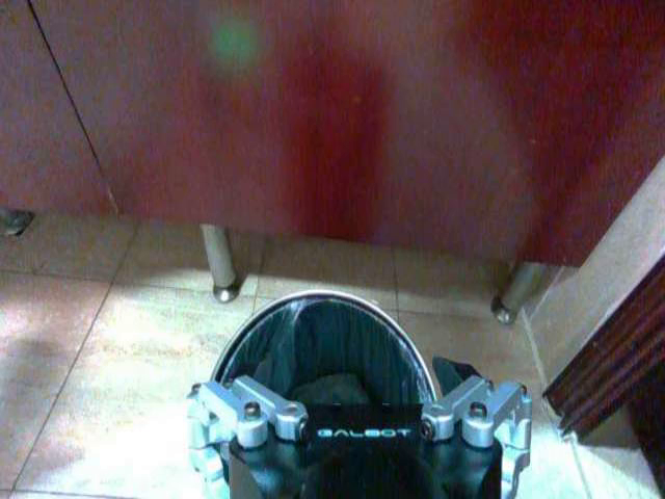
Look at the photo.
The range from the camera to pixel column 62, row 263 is 73.0 centimetres.
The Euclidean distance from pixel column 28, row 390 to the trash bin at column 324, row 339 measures 54.9 centimetres.
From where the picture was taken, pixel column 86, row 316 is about 67.1 centimetres away.
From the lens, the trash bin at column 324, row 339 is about 44.3 centimetres away.
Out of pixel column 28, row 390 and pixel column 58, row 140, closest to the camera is pixel column 58, row 140.
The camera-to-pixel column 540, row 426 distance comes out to 64.0 centimetres.
